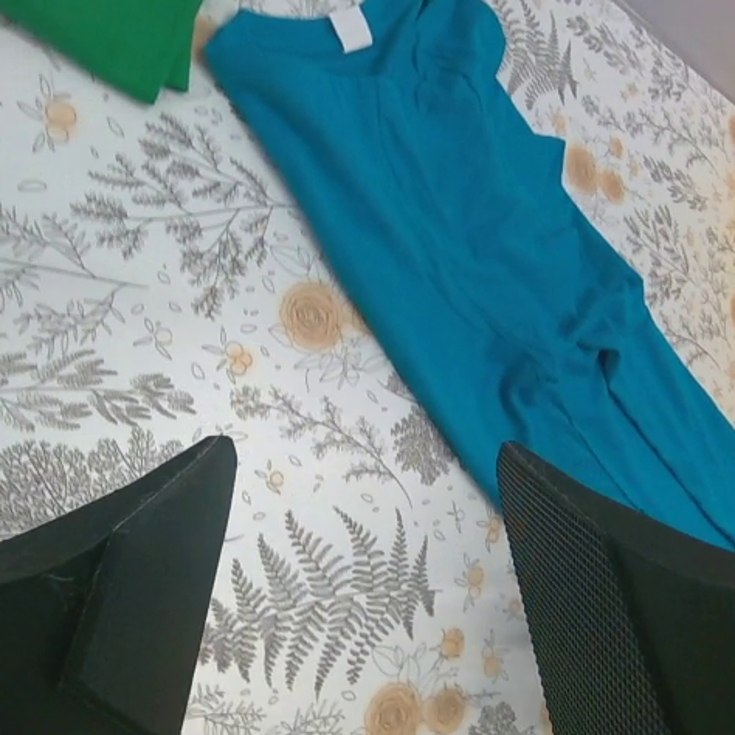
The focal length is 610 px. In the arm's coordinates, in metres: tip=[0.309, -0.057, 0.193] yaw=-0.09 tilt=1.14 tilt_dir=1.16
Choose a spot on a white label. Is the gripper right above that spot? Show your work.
White label: at (355, 30)
Spot straight below the gripper: (159, 461)
Offset right in the image ≈ 0.098 m
Offset up in the image ≈ 0.267 m
Image right, in the arm's axes = (cos(yaw), sin(yaw)) = (cos(-0.09), sin(-0.09)) = (0.996, -0.090)
Image up, in the arm's axes = (-sin(yaw), cos(yaw)) = (0.090, 0.996)
Move = offset right × image right + offset up × image up = 0.098 × (0.996, -0.090) + 0.267 × (0.090, 0.996) = (0.122, 0.257) m
New position = tip + move = (0.309, -0.057) + (0.122, 0.257) = (0.431, 0.200) m
Distance to move = √(0.122² + 0.257²) = 0.284 m
Lined up (within 0.02 m)? 0.284 ≥ 0.02, so no
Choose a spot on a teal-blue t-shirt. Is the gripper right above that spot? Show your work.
Teal-blue t-shirt: at (504, 309)
Spot straight below the gripper: (159, 461)
Offset right in the image ≈ 0.222 m
Offset up in the image ≈ 0.108 m
Image right, in the arm's axes = (cos(yaw), sin(yaw)) = (cos(-0.09), sin(-0.09)) = (0.996, -0.090)
Image up, in the arm's axes = (-sin(yaw), cos(yaw)) = (0.090, 0.996)
Move = offset right × image right + offset up × image up = 0.222 × (0.996, -0.090) + 0.108 × (0.090, 0.996) = (0.231, 0.088) m
New position = tip + move = (0.309, -0.057) + (0.231, 0.088) = (0.540, 0.031) m
Distance to move = √(0.231² + 0.088²) = 0.247 m
Lined up (within 0.02 m)? 0.247 ≥ 0.02, so no
